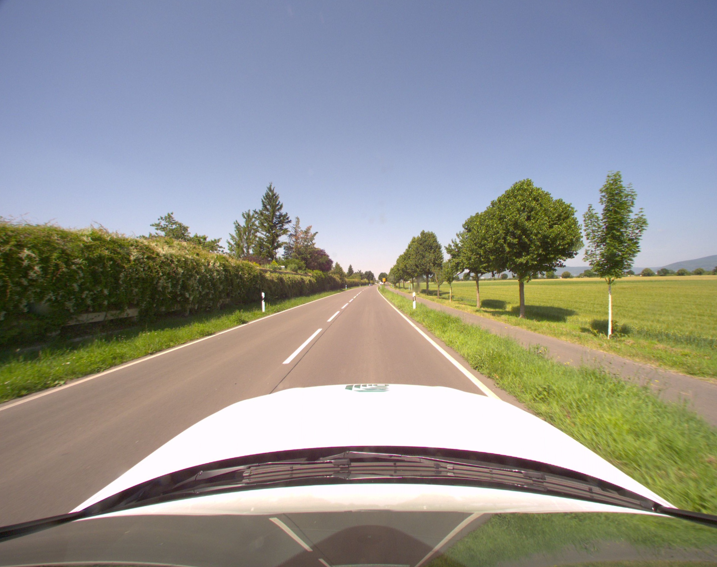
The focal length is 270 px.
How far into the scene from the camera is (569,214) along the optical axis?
14673 mm

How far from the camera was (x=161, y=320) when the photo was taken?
33.3ft

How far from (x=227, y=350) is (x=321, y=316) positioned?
254 inches

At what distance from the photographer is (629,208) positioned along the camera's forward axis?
1053 cm

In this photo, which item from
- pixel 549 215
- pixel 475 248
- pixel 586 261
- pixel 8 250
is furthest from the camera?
pixel 475 248

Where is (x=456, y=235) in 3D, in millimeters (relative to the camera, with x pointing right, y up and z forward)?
(9133, 4369, 24752)

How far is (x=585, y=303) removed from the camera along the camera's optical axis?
23797 mm

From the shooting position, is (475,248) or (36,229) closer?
(36,229)

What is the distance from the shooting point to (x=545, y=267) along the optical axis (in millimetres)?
14594

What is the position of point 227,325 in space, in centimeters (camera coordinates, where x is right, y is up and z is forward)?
(-493, -157, 1028)

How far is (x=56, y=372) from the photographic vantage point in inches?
187

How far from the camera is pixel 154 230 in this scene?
2384cm

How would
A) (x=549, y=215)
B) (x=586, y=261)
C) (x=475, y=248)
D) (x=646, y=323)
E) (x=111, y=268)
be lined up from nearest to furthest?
(x=111, y=268)
(x=586, y=261)
(x=646, y=323)
(x=549, y=215)
(x=475, y=248)

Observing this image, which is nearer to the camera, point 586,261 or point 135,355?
point 135,355

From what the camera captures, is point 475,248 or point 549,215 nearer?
point 549,215

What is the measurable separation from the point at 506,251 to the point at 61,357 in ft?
61.5

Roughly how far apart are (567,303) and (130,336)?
29.2m

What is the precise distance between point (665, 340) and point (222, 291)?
1982 cm

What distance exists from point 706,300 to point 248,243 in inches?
2073

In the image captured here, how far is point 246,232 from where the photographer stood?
41853 mm

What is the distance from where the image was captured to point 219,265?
13294 millimetres

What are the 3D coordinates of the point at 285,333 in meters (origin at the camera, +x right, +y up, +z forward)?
(-2.28, -1.57, 8.54)

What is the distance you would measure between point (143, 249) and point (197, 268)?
2.58 m
